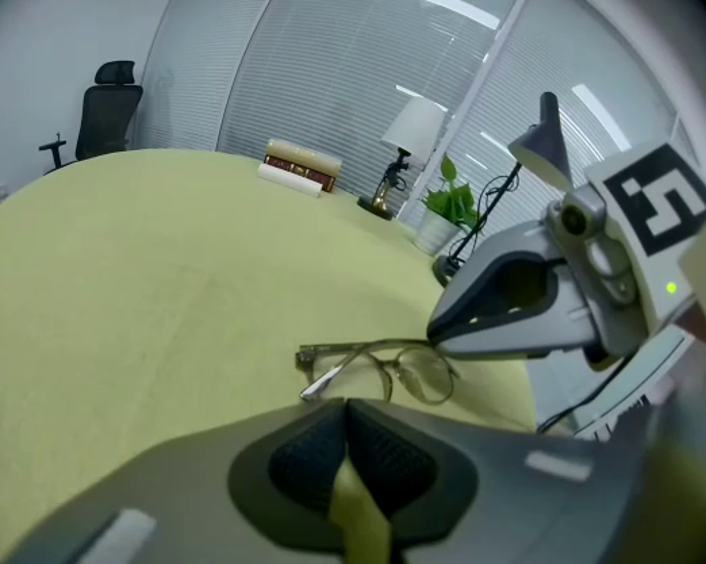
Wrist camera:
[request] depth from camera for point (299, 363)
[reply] Close to 125 millimeters.
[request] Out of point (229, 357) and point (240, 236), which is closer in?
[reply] That would be point (229, 357).
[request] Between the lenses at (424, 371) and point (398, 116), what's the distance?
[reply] Roughly 675 millimeters.
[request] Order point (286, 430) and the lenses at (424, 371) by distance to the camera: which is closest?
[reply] That's point (286, 430).
